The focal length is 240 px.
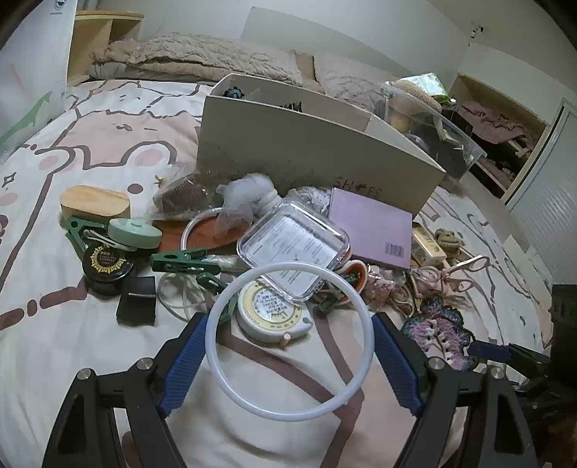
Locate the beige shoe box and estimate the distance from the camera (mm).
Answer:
(310,159), 236 mm

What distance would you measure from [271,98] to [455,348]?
1.626 ft

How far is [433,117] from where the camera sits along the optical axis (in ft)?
1.67

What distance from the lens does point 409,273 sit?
0.794 ft

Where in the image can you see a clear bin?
(436, 133)

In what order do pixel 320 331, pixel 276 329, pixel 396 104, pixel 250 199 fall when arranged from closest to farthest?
pixel 276 329
pixel 320 331
pixel 250 199
pixel 396 104

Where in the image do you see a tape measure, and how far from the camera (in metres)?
[271, 308], 0.165 metres

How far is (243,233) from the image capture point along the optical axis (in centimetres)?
20.4

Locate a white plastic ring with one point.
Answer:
(287,417)

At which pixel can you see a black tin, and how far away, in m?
(107, 263), 0.138 m

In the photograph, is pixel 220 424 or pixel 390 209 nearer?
pixel 220 424

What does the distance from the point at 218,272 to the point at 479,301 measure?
0.38m

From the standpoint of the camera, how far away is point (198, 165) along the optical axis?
8.78 inches

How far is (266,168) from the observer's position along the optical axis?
0.24m

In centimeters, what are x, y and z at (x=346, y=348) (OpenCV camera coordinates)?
(4.7, 9.2, 16.9)

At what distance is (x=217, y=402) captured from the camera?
0.365 ft

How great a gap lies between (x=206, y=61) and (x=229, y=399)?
93.3cm

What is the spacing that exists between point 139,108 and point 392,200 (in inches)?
21.31

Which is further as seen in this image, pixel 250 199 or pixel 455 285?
pixel 455 285

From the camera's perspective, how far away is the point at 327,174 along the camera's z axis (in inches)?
9.88

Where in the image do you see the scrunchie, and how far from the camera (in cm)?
[436, 331], 19.5 cm

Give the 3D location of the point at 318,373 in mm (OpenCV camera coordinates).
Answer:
(22, 100, 147)

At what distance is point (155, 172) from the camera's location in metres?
0.27
